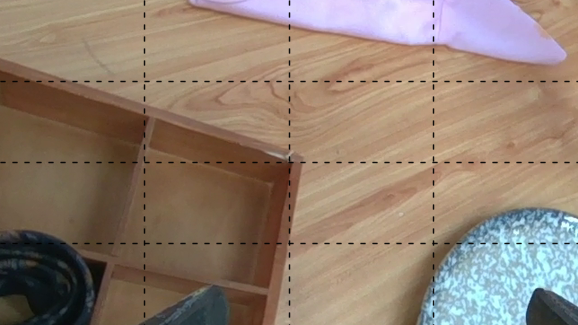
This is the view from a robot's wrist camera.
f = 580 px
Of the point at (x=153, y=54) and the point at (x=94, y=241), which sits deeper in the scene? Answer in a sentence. The point at (x=153, y=54) is the more distant one.
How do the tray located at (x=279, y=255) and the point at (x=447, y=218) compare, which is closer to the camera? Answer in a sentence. It's the tray located at (x=279, y=255).
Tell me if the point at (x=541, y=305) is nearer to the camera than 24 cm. Yes
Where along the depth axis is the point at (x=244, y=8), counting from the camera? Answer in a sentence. The depth is 43.0 cm.
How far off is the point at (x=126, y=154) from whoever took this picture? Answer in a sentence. The point at (x=126, y=154) sits about 37.3 cm away.
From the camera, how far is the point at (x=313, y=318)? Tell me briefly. 37.7 cm, roughly.
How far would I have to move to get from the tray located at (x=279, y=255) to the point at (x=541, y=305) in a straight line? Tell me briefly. Approximately 21.8 cm.
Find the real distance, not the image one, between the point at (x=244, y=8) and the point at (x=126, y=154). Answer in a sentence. They're about 13.6 cm apart.
